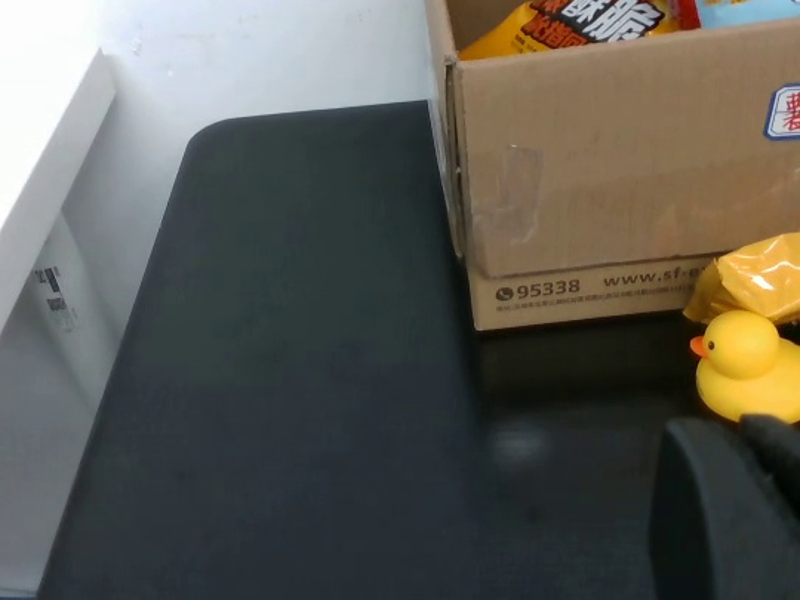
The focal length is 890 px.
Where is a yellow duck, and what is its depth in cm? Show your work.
Position in the image: (756, 363)
Opposite edges: (725, 415), (779, 337)
Span in the image = √((779 − 725)² + (415 − 337)²) = 95 px
Real span ≈ 4.0 cm
Distance from the camera = focal length × real span ÷ span in the image = 890 × 4.0 ÷ 95 = 37.5 cm
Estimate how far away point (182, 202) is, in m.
0.577
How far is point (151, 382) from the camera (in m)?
0.443
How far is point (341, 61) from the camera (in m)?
0.639
